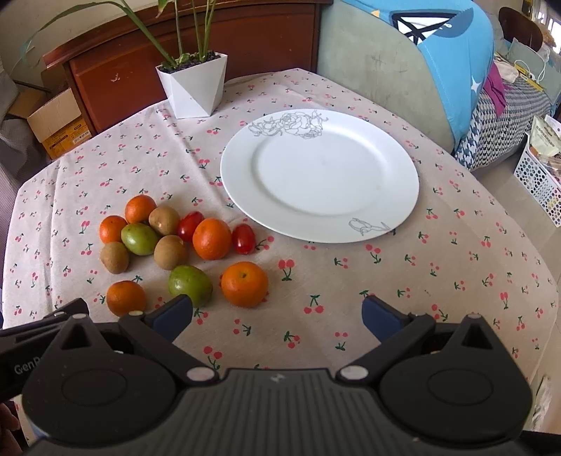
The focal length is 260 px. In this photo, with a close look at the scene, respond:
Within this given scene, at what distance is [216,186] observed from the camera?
256 mm

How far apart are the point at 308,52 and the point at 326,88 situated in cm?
12.6

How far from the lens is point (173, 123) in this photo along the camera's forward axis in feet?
1.104

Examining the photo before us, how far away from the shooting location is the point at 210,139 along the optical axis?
1.001 ft

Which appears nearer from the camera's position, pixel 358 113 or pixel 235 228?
pixel 235 228

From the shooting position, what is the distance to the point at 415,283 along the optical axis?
0.196 m

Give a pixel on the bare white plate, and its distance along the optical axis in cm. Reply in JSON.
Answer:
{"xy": [396, 207], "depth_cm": 22.1}

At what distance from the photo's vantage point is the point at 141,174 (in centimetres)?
27.2

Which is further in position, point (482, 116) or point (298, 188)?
point (482, 116)

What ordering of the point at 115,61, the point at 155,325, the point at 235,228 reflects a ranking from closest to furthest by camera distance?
the point at 155,325 → the point at 235,228 → the point at 115,61

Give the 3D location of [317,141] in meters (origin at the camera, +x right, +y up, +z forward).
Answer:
(0.048, 0.110, 0.289)

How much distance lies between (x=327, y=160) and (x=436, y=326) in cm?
22.3

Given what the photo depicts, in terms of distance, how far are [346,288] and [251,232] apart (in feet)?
0.288

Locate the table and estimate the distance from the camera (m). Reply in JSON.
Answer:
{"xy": [438, 281], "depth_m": 0.196}

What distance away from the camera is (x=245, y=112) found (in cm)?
34.6

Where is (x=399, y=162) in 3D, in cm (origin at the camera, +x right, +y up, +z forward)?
(13.5, 8.0, 25.7)

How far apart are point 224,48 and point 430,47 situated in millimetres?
326

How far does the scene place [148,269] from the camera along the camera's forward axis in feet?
0.662

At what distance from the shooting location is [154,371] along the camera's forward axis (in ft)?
0.173
